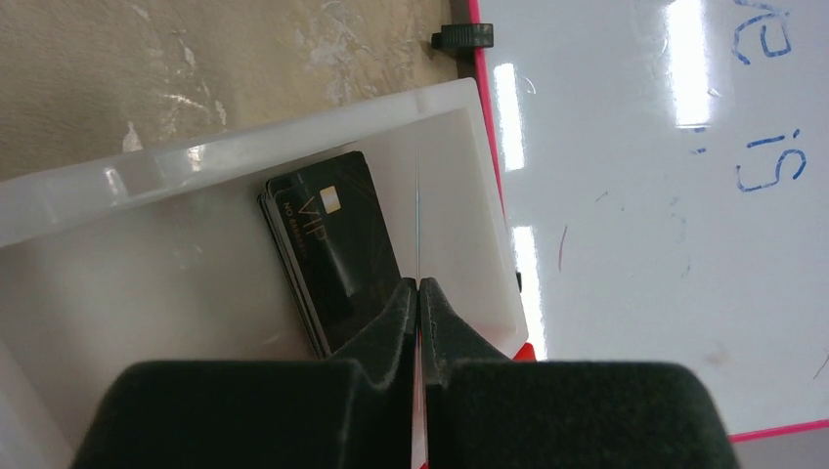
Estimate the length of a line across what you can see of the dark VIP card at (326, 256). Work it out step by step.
Physical size ≈ 5.4 cm
Edges: (286, 272), (388, 234)
Size in pixels = √((388 - 286)² + (272 - 234)²) = 109 px
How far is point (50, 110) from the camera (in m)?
0.132
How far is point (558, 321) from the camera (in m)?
0.278
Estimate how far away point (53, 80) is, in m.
0.132
